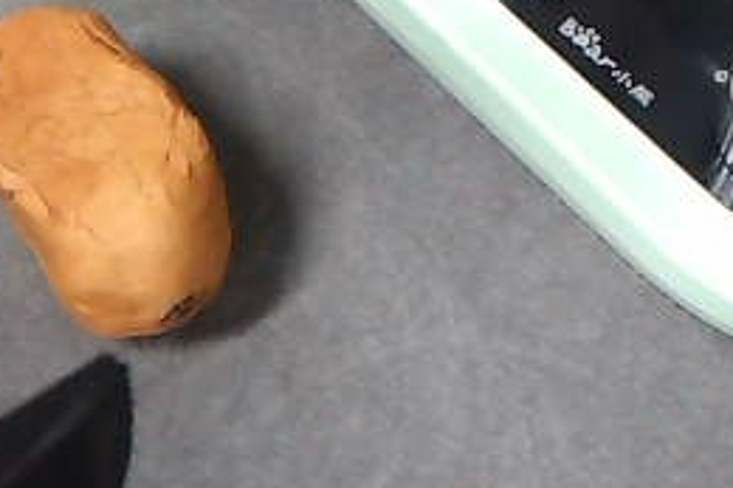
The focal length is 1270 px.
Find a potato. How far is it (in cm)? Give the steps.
Pixel: (88, 142)
Edges: (10, 14), (194, 318)
Size in the image = sqrt((194 - 10)**2 + (318 - 14)**2) = 355 px
Real size ~ 9.1 cm
Depth = focal length * real size / size in the image = 1270 * 9.1 / 355 = 32.6 cm
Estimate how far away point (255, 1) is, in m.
0.382
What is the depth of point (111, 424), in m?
0.117
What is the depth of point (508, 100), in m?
0.305
